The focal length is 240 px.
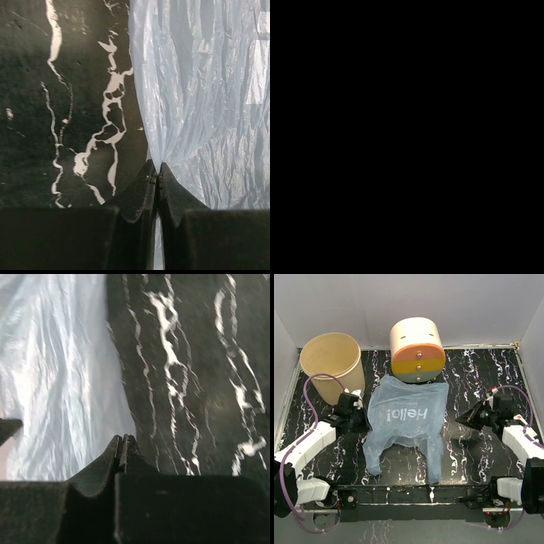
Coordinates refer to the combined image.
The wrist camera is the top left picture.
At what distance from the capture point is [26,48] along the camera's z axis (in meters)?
0.171

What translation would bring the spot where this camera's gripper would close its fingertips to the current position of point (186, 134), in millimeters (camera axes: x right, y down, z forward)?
(33, -19, 68)

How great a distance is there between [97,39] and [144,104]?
0.061 meters

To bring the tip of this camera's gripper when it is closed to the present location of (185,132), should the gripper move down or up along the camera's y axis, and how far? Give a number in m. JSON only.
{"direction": "up", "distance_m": 0.021}

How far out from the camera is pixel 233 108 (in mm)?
225

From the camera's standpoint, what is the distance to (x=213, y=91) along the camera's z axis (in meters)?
0.214

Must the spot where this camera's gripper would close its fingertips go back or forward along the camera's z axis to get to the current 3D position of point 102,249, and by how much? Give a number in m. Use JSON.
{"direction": "back", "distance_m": 0.117}

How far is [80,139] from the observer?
0.199m

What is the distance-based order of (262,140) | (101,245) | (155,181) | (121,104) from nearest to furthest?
(101,245), (155,181), (121,104), (262,140)

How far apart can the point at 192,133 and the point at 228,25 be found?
0.099 m

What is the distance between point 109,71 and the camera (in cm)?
18.9

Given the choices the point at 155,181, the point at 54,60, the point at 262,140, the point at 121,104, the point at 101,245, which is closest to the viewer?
the point at 101,245

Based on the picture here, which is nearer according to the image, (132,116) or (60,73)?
(60,73)

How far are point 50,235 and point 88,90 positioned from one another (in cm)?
16.5

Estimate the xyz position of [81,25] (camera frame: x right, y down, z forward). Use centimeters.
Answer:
(-3.7, -7.7, 17.5)

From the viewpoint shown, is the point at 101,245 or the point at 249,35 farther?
the point at 249,35

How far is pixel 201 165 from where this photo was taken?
22.7cm

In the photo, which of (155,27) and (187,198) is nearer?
(187,198)

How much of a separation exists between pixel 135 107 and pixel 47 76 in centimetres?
6.9

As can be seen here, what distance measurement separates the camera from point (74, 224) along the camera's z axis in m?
0.033

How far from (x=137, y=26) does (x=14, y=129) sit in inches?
4.65

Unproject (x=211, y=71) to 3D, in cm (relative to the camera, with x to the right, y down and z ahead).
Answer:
(6.7, -5.6, 20.8)

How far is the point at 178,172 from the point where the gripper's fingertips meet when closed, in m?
0.079

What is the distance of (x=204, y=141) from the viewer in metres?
0.223

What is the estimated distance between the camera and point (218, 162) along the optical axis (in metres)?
0.233

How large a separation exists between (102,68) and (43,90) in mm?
45

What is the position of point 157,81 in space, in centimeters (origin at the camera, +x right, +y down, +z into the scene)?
(1.9, -4.4, 20.0)
